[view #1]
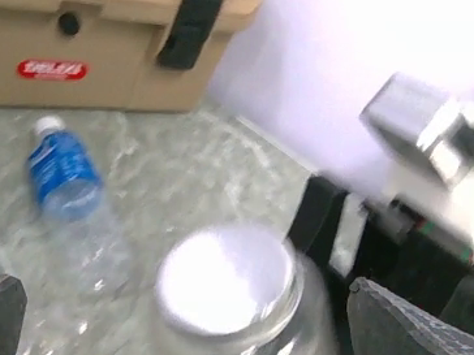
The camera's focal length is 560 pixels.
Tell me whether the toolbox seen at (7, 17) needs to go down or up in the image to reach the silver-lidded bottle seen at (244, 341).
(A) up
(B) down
(B)
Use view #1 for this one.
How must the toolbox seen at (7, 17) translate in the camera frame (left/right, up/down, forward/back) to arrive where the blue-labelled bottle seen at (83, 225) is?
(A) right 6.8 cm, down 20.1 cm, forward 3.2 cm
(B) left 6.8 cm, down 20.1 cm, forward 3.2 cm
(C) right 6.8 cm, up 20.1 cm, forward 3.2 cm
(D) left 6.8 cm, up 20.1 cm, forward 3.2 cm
(A)
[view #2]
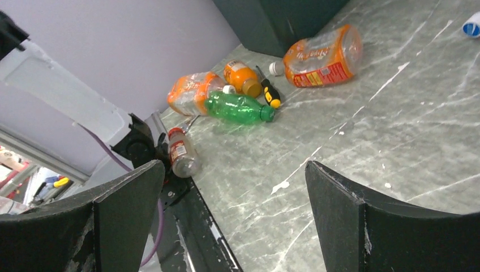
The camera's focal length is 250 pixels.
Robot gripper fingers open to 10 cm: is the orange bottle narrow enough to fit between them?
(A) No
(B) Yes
(B)
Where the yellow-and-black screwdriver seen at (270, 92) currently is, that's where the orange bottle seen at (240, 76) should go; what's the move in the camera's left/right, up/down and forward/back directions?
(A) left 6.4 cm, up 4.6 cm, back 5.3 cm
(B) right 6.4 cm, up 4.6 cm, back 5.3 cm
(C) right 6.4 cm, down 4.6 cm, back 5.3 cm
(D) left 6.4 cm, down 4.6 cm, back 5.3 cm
(C)
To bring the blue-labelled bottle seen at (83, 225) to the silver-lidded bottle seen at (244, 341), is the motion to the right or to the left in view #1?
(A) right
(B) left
(A)
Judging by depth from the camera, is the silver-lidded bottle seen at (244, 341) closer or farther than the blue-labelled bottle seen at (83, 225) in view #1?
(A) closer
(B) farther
(A)
